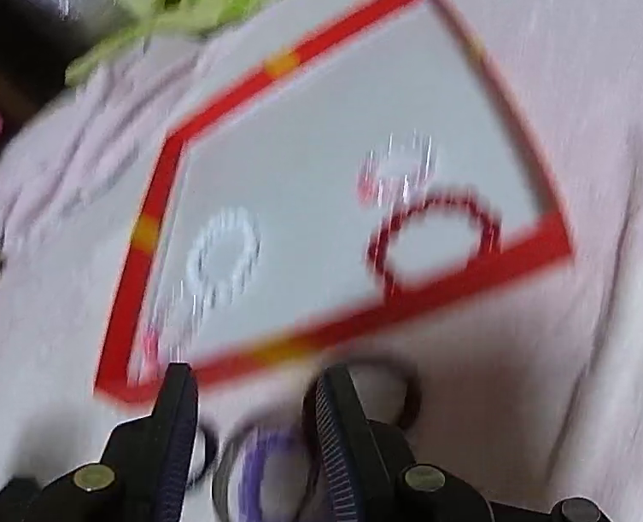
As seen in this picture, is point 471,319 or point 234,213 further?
point 234,213

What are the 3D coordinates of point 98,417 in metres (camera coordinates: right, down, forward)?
(-0.148, 0.109, 0.323)

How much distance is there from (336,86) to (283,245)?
0.466 feet

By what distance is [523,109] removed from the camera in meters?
0.263

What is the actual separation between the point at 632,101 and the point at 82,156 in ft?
2.010

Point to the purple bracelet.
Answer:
(270, 479)

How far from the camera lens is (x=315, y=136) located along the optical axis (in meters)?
0.350

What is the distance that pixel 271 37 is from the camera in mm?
539

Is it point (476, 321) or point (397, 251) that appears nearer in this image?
point (476, 321)

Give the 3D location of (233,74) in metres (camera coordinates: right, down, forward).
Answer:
(-0.093, -0.204, 0.542)

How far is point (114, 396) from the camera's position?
11.09 inches

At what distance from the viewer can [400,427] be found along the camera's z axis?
0.653 feet

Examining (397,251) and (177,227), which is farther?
(177,227)

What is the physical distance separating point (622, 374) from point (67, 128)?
68.5 centimetres

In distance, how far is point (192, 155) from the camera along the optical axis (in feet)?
1.472

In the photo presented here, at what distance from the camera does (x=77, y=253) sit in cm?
49.8

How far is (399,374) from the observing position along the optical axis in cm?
21.5

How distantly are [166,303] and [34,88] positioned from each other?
90.2 centimetres
